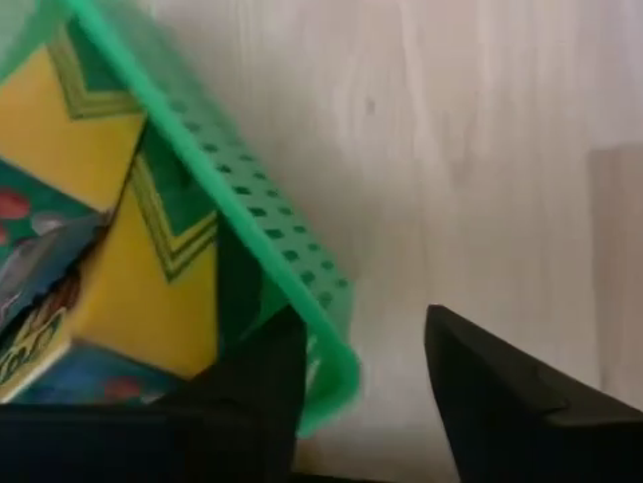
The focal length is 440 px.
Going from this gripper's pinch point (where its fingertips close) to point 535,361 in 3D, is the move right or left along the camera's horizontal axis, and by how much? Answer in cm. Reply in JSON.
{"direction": "right", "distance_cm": 2.6}

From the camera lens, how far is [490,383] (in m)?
0.07

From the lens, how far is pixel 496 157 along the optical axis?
0.447 feet

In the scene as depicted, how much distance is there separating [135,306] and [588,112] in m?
0.13

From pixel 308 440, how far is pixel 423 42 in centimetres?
15.1

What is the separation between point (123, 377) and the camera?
0.08m

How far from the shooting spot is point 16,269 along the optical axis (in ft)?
0.28

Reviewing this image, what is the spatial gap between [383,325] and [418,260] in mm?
27

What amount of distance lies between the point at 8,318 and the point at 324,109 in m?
0.11

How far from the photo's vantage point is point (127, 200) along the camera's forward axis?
0.281 ft

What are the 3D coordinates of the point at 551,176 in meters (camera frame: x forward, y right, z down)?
(0.132, 0.070, -0.020)

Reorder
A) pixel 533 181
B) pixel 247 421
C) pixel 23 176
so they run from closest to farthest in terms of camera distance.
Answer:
pixel 247 421 → pixel 23 176 → pixel 533 181

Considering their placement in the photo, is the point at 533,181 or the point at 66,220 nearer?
the point at 66,220

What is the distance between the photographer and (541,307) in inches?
5.48

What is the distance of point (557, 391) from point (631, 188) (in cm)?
9.3

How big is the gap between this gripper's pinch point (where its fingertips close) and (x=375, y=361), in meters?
0.06

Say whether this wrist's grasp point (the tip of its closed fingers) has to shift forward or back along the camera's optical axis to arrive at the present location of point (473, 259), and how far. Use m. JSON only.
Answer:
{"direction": "forward", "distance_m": 0.034}

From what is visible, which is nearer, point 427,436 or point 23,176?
point 23,176

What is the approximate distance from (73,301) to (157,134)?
0.128 ft

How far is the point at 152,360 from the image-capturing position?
0.08m

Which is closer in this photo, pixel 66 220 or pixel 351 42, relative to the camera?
pixel 66 220

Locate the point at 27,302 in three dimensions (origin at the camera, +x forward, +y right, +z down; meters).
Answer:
(0.090, -0.061, 0.013)

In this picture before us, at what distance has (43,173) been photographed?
77 millimetres

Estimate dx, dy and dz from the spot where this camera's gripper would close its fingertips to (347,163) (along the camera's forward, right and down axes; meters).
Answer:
(0.040, -0.001, -0.048)

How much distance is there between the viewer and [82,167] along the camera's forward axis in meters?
0.08

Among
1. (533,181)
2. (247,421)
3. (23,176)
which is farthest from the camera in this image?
(533,181)

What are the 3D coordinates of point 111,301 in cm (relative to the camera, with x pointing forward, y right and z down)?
(7.7, -3.7, 1.1)
